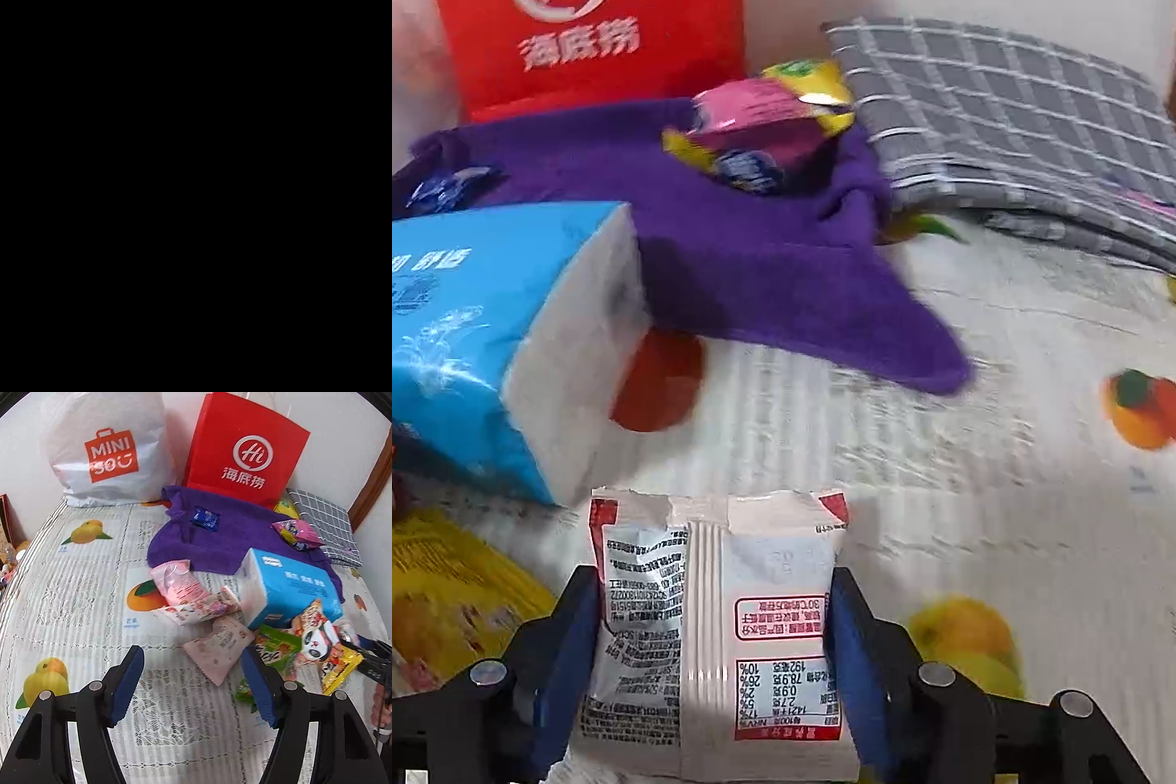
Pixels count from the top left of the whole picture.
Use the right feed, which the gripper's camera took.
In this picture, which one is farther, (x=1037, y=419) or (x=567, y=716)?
(x=1037, y=419)

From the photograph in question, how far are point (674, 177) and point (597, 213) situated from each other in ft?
0.495

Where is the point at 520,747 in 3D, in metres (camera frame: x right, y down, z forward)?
(-0.038, 0.053, 0.052)

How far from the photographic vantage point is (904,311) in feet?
0.552

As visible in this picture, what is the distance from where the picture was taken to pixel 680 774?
8.3 cm

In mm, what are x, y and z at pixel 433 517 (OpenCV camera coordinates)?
(-105, 36, 117)

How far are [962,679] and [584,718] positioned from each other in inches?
2.99

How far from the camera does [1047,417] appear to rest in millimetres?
170

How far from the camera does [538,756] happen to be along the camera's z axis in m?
0.053

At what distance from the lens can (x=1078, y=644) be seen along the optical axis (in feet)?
0.377

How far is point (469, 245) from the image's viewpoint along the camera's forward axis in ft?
0.420

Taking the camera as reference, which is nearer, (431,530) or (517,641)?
(517,641)

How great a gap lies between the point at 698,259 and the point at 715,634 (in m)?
0.124

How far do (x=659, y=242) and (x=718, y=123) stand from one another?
9.5cm

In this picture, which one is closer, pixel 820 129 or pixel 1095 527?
pixel 1095 527

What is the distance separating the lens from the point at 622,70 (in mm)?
294

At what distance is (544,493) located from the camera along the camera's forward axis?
12.9cm
